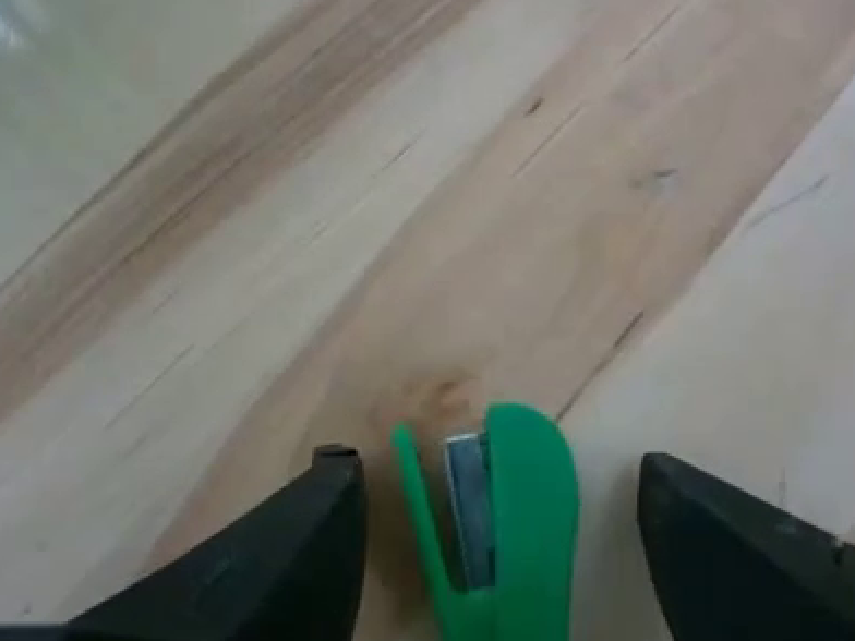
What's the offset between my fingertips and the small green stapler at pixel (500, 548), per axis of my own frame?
0.001 m left, then 0.005 m down, then 0.011 m back
